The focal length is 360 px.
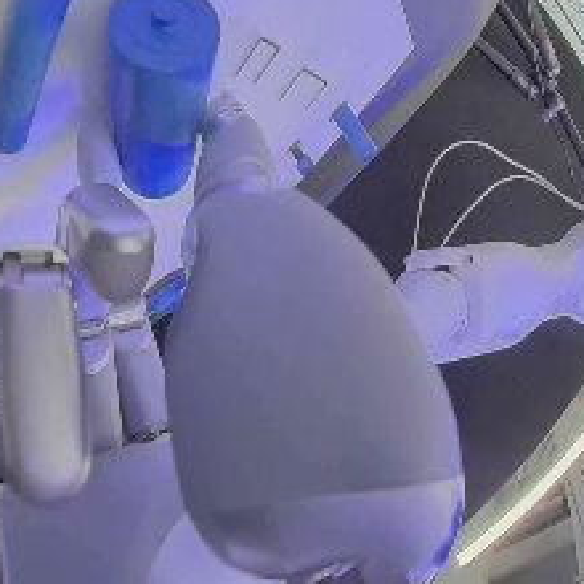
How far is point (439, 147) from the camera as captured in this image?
72.3 centimetres

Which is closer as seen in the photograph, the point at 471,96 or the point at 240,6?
the point at 240,6

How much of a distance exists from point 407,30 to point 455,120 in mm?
495

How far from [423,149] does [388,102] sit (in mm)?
330

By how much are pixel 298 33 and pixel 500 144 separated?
27.31 inches

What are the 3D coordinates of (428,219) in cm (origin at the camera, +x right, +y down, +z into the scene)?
(29.7, -11.5, 75.6)

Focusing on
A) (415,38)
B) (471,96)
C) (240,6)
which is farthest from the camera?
(471,96)

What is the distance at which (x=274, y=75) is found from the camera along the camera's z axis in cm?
15.4

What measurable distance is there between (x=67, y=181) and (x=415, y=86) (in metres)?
0.513

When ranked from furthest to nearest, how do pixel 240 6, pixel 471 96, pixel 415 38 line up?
1. pixel 471 96
2. pixel 415 38
3. pixel 240 6

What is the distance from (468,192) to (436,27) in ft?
1.431

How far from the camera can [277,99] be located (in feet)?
0.570

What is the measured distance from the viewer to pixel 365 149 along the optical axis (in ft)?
0.907

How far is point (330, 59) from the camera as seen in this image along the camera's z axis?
0.218m

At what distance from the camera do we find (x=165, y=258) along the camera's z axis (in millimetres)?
295

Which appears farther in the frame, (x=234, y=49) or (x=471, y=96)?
(x=471, y=96)

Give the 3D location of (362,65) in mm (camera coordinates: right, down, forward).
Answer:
(63, -140, 265)

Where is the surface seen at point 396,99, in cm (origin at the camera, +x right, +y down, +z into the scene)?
(15.2, -20.1, 46.0)

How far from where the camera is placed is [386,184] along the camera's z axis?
764 mm

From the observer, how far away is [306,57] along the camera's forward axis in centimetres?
19.4

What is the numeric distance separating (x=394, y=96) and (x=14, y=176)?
44.8 centimetres

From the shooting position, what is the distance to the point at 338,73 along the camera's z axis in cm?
24.2
